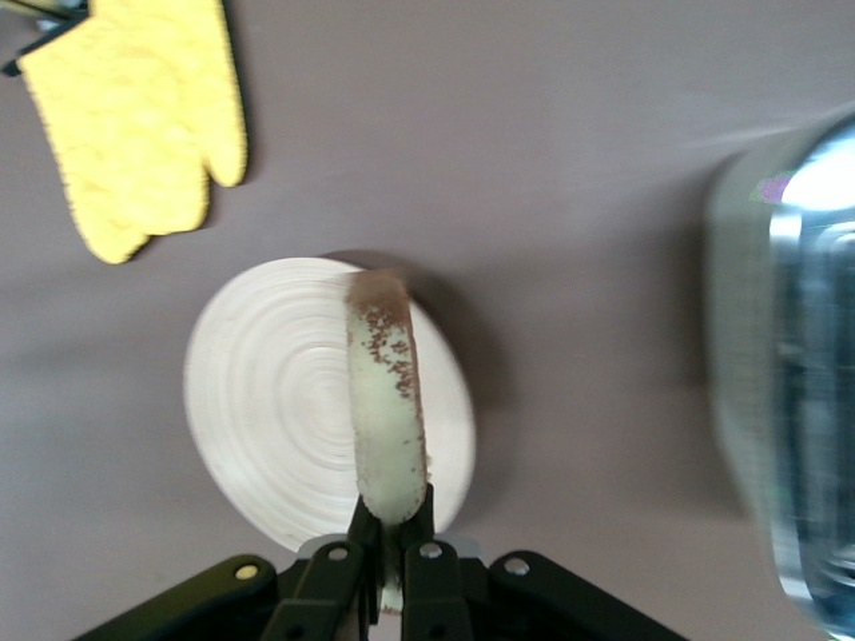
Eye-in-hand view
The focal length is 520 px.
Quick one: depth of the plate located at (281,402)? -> 51.9 cm
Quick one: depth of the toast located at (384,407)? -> 13.5 cm
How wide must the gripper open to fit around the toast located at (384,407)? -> 1.8 cm
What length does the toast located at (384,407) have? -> 7.5 cm
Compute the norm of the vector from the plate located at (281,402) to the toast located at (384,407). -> 41.2 cm
